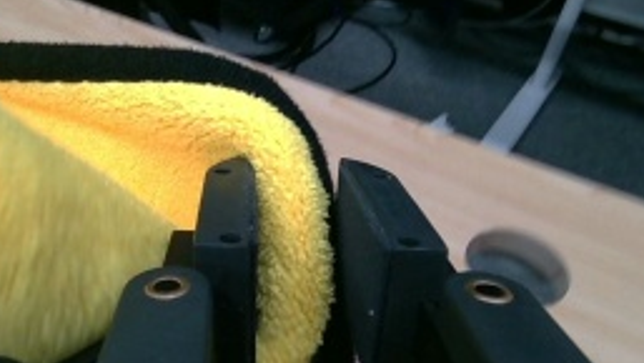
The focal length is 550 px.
- i need the depth for the small round grey disc
Report lengths in centimetres.
= 29.1
- Does the surface at 404,291 fall at a range of less than 15cm from the camera?
= Yes
